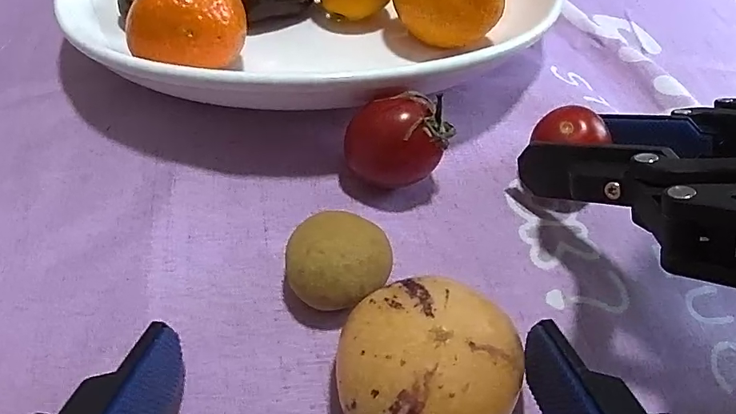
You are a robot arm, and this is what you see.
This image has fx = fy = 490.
<question>Cropping in from just one edge, from which edge, bottom or top, would the small tan round fruit located at (338,259) survive longer than the spotted yellow fruit located at (429,370)?</question>
<answer>Bottom</answer>
<question>Which direction should the stemmed tomato located at (394,139) be pushed, toward the camera or away from the camera, so it ends up the same distance from the lens as the spotted yellow fruit located at (429,370)?</question>
<answer>Toward the camera</answer>
